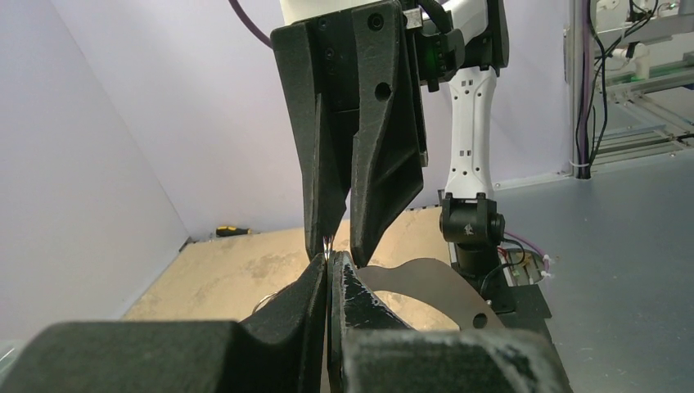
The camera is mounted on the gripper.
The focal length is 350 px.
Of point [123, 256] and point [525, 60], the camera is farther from point [123, 256].
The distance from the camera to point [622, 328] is forty-four centimetres.
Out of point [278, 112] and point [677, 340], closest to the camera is point [677, 340].
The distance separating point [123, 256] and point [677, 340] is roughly one hundred one centimetres.
